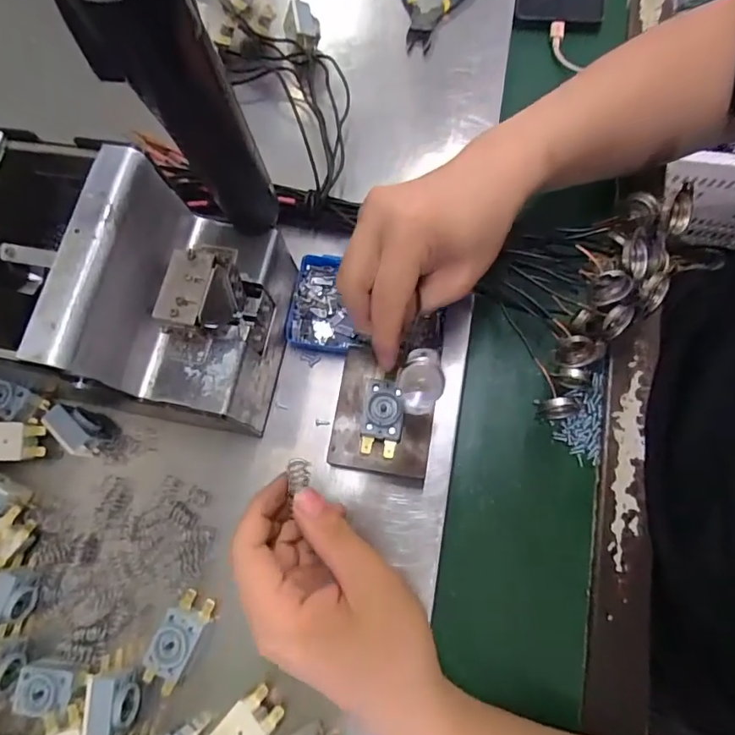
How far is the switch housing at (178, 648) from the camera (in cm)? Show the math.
Edge pixels: (196, 591), (147, 682)
Actual span ≈ 6.5 cm
Apparent span = √((196 − 147)² + (682 − 591)²) = 103 px
Focal length ≈ 500 px
Distance from the camera = focal length × actual span / apparent span = 500 × 6.5 / 103 = 31.6 cm
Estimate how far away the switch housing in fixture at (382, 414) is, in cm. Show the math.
Edge pixels: (393, 381), (383, 457)
Actual span ≈ 4.9 cm
Apparent span = √((393 − 383)² + (457 − 381)²) = 77 px
Distance from the camera = focal length × actual span / apparent span = 500 × 4.9 / 77 = 31.8 cm
